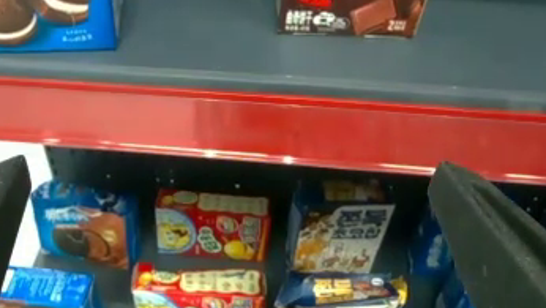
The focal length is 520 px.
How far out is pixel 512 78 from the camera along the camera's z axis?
33.7cm

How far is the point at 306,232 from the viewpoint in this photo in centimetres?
63.3

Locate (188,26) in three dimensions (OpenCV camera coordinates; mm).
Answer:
(-60, -89, 362)

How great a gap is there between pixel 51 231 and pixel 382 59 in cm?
50.7

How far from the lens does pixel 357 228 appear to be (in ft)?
2.12

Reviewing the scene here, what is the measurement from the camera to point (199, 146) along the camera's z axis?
0.33 m

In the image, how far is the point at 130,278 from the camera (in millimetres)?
666

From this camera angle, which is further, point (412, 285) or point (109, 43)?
point (412, 285)

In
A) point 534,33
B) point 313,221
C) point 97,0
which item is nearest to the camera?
point 97,0

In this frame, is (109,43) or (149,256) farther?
(149,256)

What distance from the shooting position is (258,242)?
69.4 cm

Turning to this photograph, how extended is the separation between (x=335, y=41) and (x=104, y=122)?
6.41 inches

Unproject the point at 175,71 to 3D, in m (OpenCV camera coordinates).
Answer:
(-0.061, -0.051, 0.318)

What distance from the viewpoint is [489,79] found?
334 mm

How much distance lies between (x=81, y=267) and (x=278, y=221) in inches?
11.35

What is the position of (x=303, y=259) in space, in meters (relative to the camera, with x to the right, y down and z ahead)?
(0.039, 0.136, 0.662)

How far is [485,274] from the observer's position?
0.11 metres

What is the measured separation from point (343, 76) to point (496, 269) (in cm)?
23.3

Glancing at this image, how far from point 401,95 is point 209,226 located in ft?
1.37

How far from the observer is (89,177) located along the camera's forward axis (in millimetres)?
681

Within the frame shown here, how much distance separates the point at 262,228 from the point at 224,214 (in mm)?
54

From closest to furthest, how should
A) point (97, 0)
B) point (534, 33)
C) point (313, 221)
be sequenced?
point (97, 0)
point (534, 33)
point (313, 221)

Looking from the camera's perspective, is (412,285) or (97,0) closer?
(97,0)
